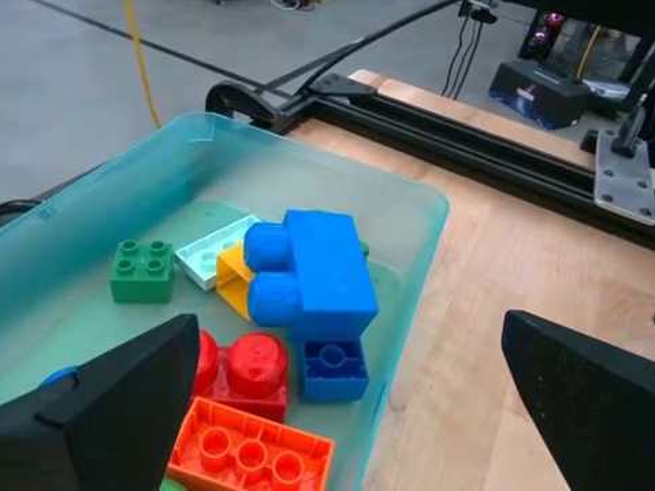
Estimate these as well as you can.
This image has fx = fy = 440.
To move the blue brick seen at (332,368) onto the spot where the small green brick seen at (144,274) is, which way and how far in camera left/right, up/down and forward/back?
105 millimeters left, 42 millimeters up, 42 millimeters forward.
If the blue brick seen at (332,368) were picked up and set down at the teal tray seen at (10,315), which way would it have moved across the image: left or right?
Left.
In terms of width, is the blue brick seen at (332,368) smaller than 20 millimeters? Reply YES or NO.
NO.
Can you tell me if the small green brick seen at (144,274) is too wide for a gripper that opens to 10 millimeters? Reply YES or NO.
YES.
